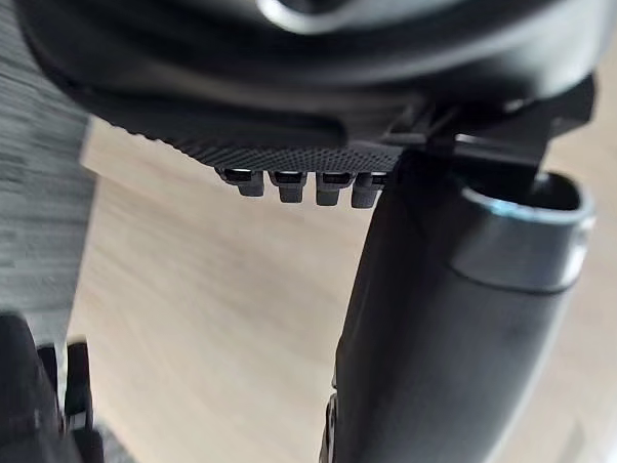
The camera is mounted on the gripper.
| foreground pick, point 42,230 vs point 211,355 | point 211,355 |
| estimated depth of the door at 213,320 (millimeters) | 457 |
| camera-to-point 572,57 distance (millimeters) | 45 |
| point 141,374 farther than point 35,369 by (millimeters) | 392 |
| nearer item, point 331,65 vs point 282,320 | point 331,65 |
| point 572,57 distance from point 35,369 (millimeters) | 229 |
